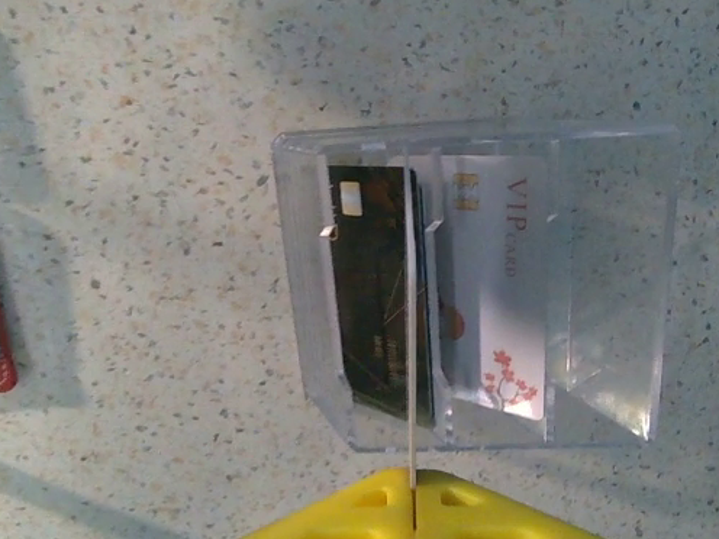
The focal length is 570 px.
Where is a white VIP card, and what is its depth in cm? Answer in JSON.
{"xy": [493, 252], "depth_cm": 17.7}
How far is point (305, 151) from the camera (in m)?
0.193
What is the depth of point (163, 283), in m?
0.214
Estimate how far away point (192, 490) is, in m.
0.243
